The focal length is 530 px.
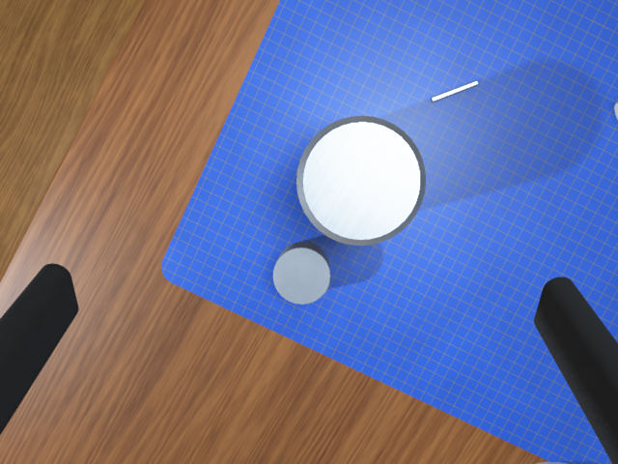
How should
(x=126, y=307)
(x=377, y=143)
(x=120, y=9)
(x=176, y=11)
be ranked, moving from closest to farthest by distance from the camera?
1. (x=377, y=143)
2. (x=176, y=11)
3. (x=126, y=307)
4. (x=120, y=9)

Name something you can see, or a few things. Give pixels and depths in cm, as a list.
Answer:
- cylinder (302, 273): 38.2 cm
- can (361, 180): 29.9 cm

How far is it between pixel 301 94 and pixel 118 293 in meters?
0.213

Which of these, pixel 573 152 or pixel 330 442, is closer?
pixel 573 152

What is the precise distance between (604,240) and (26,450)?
0.495m

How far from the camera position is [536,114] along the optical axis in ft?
1.313

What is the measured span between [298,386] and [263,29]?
0.916ft

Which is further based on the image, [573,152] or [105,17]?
[105,17]

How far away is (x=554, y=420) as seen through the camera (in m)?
0.426

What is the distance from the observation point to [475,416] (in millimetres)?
427

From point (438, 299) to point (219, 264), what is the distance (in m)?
0.175

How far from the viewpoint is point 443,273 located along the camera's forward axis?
415 mm

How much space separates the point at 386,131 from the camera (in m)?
0.296

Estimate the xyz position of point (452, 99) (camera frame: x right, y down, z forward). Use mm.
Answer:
(108, -100, 400)

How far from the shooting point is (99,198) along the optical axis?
1.361ft

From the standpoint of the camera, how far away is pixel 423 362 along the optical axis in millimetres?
423

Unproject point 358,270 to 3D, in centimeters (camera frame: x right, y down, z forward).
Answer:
(3.9, 3.0, 41.6)

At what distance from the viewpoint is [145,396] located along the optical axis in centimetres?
43.2
